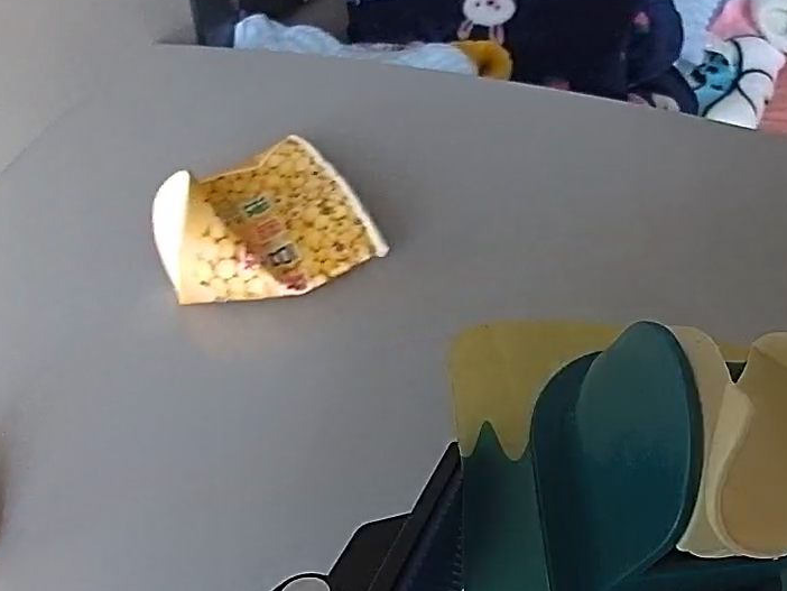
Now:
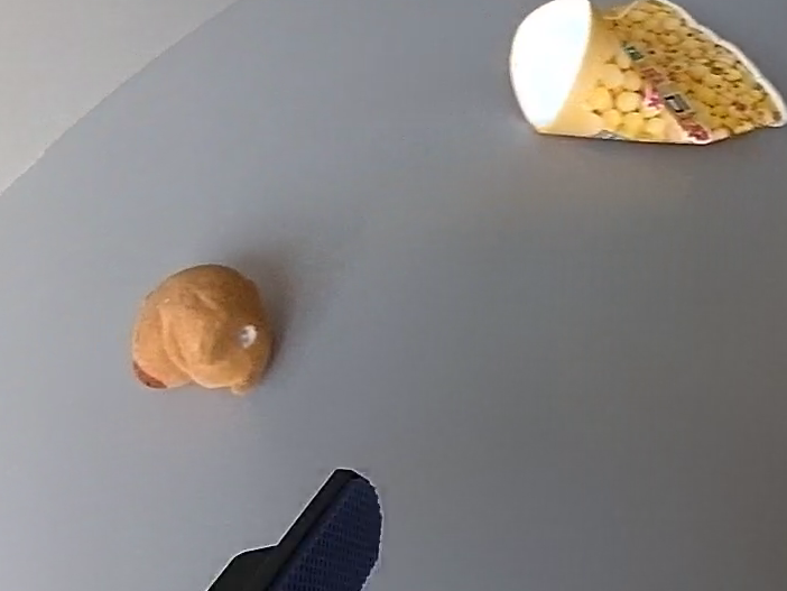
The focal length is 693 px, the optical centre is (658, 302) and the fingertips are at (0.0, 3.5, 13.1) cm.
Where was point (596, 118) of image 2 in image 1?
[206, 288]
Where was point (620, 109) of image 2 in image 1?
[221, 277]
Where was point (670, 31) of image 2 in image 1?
[300, 173]
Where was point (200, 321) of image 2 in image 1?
out of view
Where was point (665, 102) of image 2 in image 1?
[269, 258]
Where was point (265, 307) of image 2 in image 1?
out of view
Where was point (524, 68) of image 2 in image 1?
[160, 244]
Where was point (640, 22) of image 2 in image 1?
[276, 168]
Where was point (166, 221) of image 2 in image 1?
out of view
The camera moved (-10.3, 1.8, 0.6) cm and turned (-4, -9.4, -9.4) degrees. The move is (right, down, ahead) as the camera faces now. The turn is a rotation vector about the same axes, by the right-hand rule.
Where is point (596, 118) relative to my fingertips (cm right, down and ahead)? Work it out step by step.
Same point in image 1: (206, 288)
Lens distortion: too large to triangulate
Depth ≈ 23.1 cm
Right of the camera ≈ -2.1 cm
Down from the camera ≈ -6.3 cm
Offset = (right, down, depth) − fingertips = (-2.1, -6.3, 23.1) − (0.0, 3.5, 13.1) = (-2.1, -9.8, 10.0) cm
Is that point where the fingertips would close? no
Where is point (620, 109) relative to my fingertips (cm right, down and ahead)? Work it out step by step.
Same point in image 1: (221, 277)
Lens distortion: too large to triangulate
Depth ≈ 22.9 cm
Right of the camera ≈ -1.3 cm
Down from the camera ≈ -6.6 cm
Offset = (right, down, depth) − fingertips = (-1.3, -6.6, 22.9) − (0.0, 3.5, 13.1) = (-1.3, -10.1, 9.8) cm
Is that point where the fingertips would close? no
